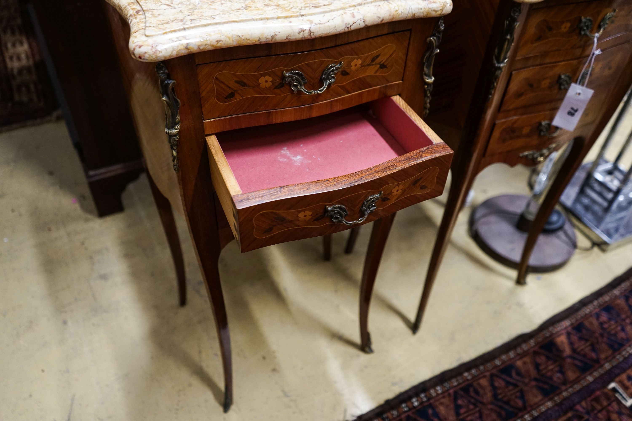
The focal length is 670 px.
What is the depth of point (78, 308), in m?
1.21
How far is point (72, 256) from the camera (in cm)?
130.9
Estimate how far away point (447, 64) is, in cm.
94.6
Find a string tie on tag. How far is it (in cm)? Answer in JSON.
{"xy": [590, 61], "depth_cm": 93.0}
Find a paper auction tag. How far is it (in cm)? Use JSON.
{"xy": [572, 107], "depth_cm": 96.3}
